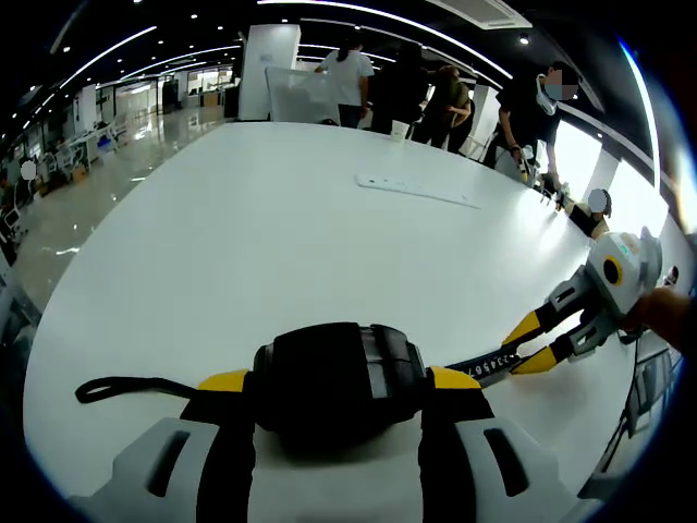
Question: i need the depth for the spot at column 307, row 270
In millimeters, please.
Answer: around 232 millimeters

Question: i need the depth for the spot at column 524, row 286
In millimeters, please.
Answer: around 279 millimeters

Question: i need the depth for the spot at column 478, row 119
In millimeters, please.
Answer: around 4071 millimeters

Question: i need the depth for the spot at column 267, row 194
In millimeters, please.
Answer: around 337 millimeters

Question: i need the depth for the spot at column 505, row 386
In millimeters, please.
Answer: around 159 millimeters

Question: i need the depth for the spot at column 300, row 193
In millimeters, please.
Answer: around 350 millimeters

